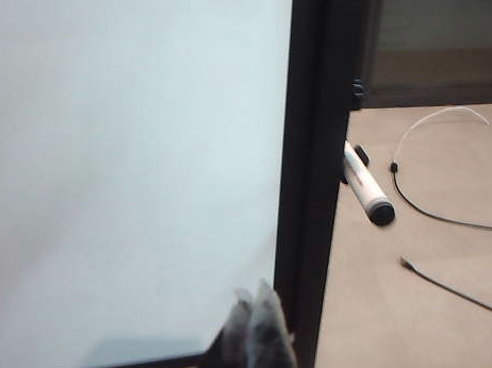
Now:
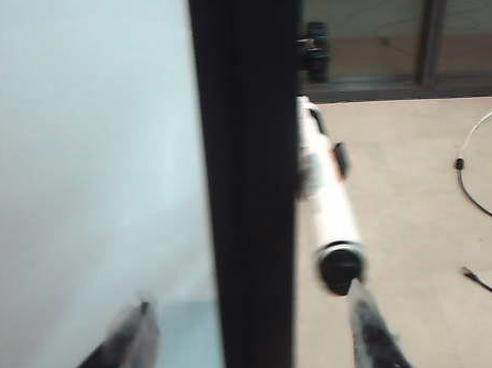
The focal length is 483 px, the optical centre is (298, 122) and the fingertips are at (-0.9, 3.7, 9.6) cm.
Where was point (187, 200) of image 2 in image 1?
[263, 184]
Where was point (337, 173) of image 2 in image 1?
[364, 164]
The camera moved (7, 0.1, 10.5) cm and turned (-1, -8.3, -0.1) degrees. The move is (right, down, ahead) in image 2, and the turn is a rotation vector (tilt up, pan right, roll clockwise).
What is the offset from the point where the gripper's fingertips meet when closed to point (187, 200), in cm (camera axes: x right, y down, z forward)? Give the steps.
In image 1: (263, 184)
Lens distortion: small
With the camera's turn undone = (263, 184) rotated by (1, 8.3, 0.1) degrees = (333, 175)
Parallax in x = 333 - 187 = 146 px
Pixels from centre = 333 - 298 = 35 px
Depth = (focal length × move right - pixels from centre × move ahead) / parallax = (483 × 7 - 35 × 10.5) / 146 = (3381 - 367.5) / 146 = 3013.5 / 146 = 20.6 cm
Right of the camera = (x - centre x) × depth / focal length = (187 - 298) × 20.6 / 483 = -4.7 cm
Down from the camera = (y - centre y) × depth / focal length = (200 - 122) × 20.6 / 483 = 3.3 cm
From the fingertips = (right, down, depth) - fingertips = (-4.7, 3.3, 20.6) - (-0.9, 3.7, 9.6) = (-3.8, -0.4, 11.0) cm
Would closing now pinch that exact spot? no
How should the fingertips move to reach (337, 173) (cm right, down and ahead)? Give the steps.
In image 1: (364, 164)
Lens distortion: small
With the camera's turn undone = (364, 164) rotated by (1, 8.3, 0.1) degrees = (437, 157)
Parallax in x = 437 - 337 = 100 px
Pixels from centre = 437 - 298 = 139 px
Depth = (focal length × move right - pixels from centre × move ahead) / parallax = (483 × 7 - 139 × 10.5) / 100 = (3381 - 1459.5) / 100 = 1921.5 / 100 = 19.2 cm
Right of the camera = (x - centre x) × depth / focal length = (337 - 298) × 19.2 / 483 = 1.6 cm
Down from the camera = (y - centre y) × depth / focal length = (173 - 122) × 19.2 / 483 = 2.0 cm
From the fingertips = (right, down, depth) - fingertips = (1.6, 2.0, 19.2) - (-0.9, 3.7, 9.6) = (2.5, -1.7, 9.6) cm
Would closing now pinch that exact spot? no
